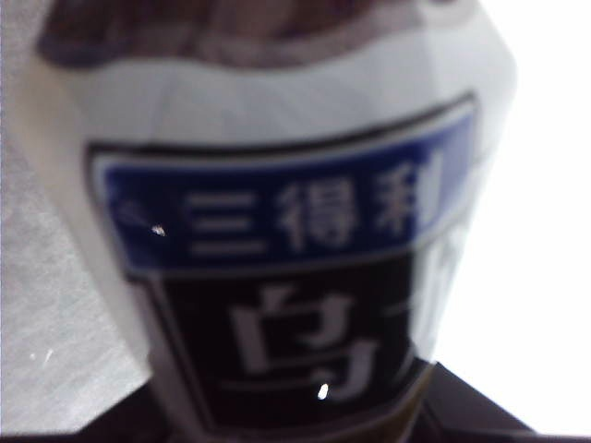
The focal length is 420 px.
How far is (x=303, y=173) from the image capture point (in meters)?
0.137

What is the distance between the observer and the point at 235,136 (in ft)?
0.472

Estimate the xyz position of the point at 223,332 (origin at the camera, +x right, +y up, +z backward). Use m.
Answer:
(-0.021, -0.030, -0.112)

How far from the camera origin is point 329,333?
0.092 metres

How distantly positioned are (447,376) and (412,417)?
0.44 inches

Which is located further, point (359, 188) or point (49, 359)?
point (49, 359)

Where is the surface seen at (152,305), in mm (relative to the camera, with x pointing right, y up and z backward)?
(-50, -28, -140)

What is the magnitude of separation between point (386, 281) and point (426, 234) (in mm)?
114

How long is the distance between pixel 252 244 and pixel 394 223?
0.154m

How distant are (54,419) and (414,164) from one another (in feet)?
1.074

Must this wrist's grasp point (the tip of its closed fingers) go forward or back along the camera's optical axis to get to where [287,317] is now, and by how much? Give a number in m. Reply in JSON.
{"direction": "back", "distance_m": 0.030}

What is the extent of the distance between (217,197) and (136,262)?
0.062 meters

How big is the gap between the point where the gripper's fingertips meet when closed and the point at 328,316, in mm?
29

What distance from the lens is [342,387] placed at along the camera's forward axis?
7.6 centimetres

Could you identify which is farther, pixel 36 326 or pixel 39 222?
pixel 36 326

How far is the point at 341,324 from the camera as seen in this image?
9.5 centimetres

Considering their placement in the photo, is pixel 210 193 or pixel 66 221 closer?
pixel 210 193

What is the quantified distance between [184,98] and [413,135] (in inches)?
7.06

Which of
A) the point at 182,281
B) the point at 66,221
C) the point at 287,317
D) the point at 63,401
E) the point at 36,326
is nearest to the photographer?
the point at 287,317

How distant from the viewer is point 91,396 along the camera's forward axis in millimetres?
336

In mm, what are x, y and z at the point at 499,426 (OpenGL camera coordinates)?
(32, -33, -67)

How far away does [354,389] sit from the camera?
8.4cm

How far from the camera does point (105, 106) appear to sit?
0.176 m

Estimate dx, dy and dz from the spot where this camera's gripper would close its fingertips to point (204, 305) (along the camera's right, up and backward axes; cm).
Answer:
(-3.1, 0.3, -0.4)

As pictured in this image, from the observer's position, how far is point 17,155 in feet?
0.689

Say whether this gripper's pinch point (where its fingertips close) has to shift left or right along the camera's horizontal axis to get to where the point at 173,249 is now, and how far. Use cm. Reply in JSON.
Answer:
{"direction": "left", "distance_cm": 3.8}

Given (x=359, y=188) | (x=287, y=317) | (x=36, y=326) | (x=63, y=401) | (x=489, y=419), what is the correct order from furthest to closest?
(x=63, y=401)
(x=36, y=326)
(x=359, y=188)
(x=287, y=317)
(x=489, y=419)
